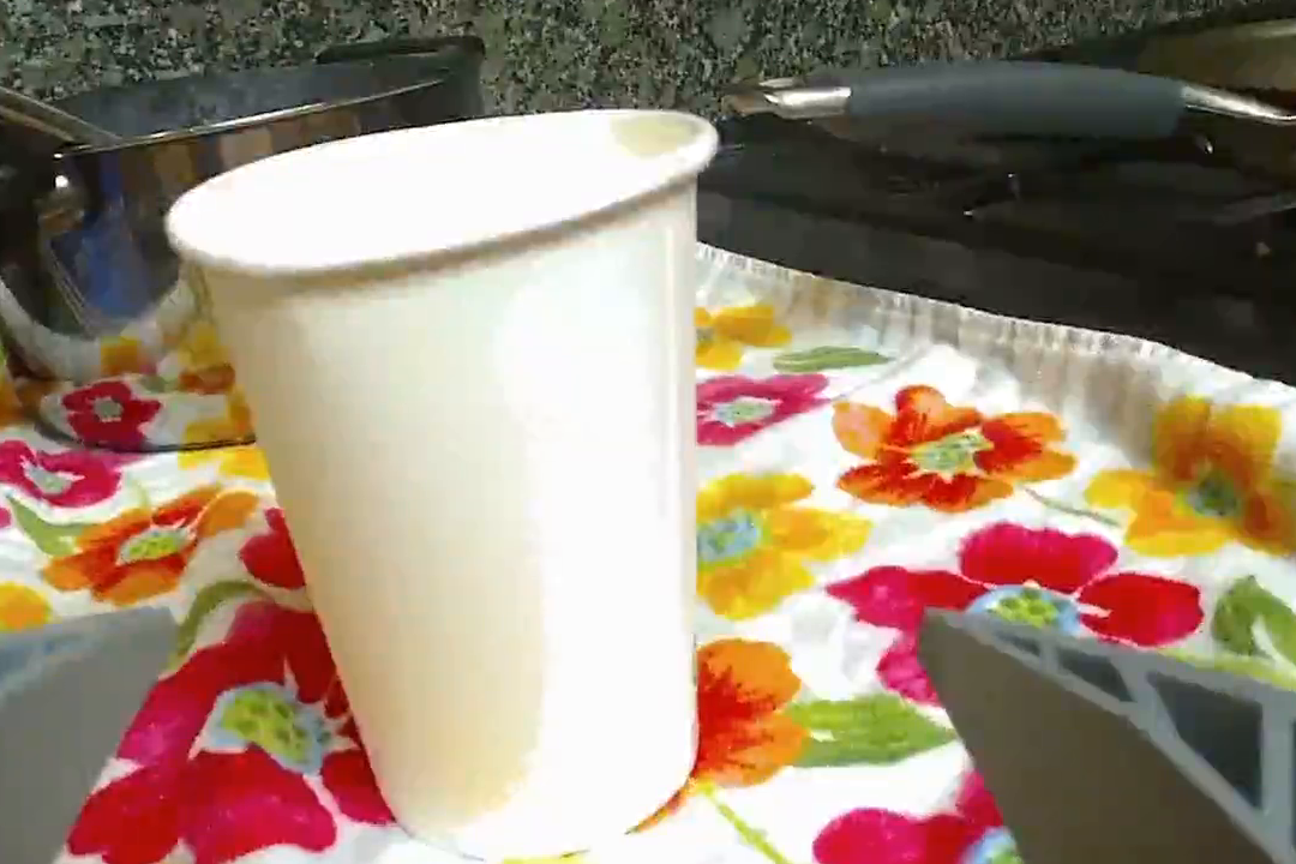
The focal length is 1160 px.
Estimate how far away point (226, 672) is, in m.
0.24
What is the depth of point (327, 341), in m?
0.15
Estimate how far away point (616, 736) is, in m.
0.18
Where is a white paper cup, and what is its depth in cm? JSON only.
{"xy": [451, 311], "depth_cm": 14.3}
